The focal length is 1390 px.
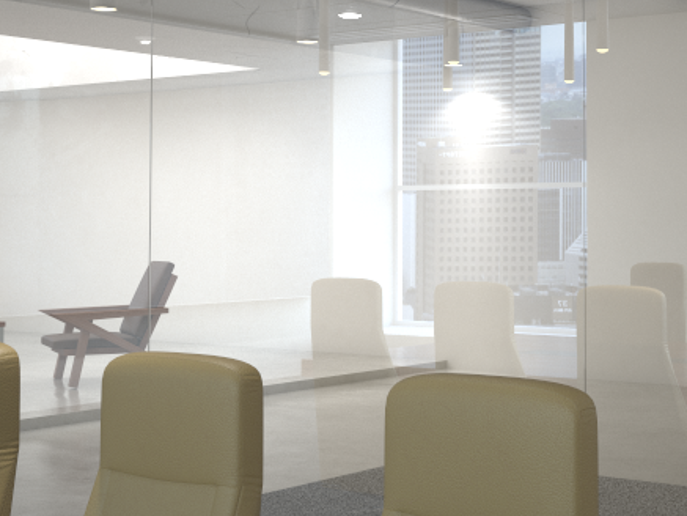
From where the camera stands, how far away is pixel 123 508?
122 inches

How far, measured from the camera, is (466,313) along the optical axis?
4.69 m

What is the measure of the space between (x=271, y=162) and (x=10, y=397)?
199 centimetres

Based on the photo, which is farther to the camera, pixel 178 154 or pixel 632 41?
pixel 178 154

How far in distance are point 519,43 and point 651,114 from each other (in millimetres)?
550

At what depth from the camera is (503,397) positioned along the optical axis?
2.49m

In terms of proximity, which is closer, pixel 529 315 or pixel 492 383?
pixel 492 383

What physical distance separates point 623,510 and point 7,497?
1.89 metres

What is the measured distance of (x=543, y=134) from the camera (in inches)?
176

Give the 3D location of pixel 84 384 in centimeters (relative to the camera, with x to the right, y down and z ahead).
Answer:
(-106, 52, 593)

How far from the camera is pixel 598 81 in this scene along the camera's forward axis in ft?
14.3

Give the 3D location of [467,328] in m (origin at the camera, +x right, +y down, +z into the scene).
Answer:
(0.42, 0.23, 4.69)

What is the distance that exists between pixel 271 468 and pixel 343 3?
1729 mm

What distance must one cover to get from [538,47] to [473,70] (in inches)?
10.3

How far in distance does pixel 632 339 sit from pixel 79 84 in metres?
2.77

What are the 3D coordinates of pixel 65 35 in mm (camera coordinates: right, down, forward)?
(-1174, -946, 5993)

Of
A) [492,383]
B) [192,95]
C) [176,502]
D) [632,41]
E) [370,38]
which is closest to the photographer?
[492,383]

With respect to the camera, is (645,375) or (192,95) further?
(192,95)

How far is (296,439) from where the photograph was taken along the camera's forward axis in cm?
519

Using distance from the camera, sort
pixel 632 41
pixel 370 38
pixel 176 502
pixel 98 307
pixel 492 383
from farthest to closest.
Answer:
pixel 98 307 → pixel 370 38 → pixel 632 41 → pixel 176 502 → pixel 492 383

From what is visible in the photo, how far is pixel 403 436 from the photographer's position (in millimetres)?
2629

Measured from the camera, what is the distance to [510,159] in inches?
180

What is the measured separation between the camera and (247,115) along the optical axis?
5323 mm
